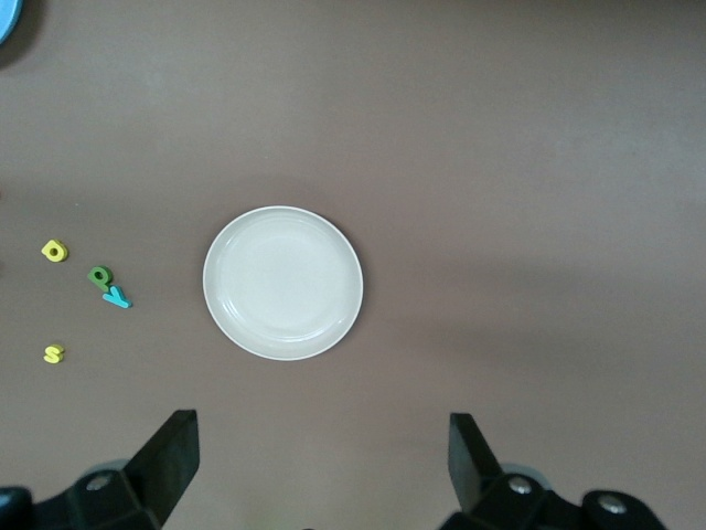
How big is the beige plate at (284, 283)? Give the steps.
Actual span ≈ 20.0 cm
Opposite edges: (203, 283), (363, 283)
Span in pixels = 363 − 203 = 160 px
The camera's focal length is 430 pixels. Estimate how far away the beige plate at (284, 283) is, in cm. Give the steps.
Distance = focal length × actual span / span in pixels = 430 × 20.0 / 160 = 53.8 cm
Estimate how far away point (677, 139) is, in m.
0.496
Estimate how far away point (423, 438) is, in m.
0.596
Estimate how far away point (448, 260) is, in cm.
53.7
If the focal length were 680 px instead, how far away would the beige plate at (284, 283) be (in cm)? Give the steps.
Distance = focal length × actual span / span in pixels = 680 × 20.0 / 160 = 85.0 cm
